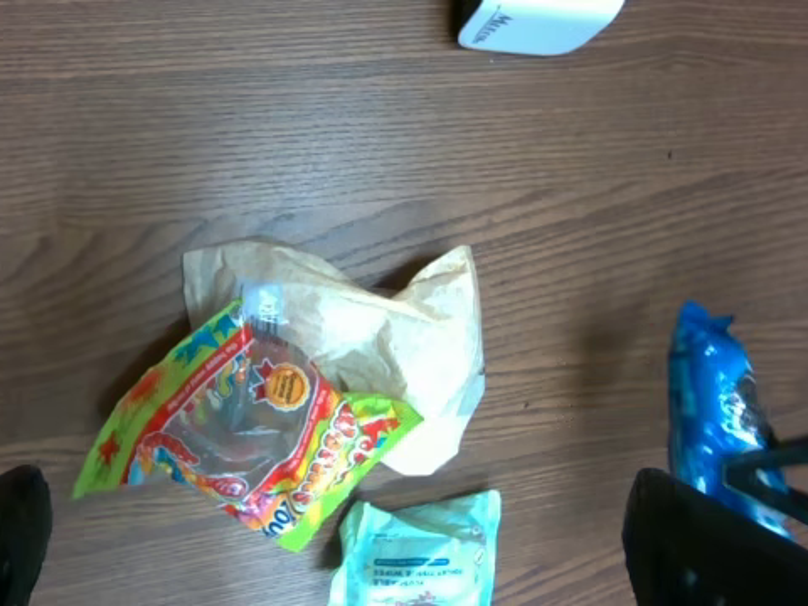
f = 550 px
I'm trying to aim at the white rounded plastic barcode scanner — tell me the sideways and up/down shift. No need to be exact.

right 11cm; up 8cm

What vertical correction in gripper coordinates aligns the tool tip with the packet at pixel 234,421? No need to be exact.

down 11cm

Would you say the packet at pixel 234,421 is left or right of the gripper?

left

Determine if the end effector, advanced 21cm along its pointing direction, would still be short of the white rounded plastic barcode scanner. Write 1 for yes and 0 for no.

1

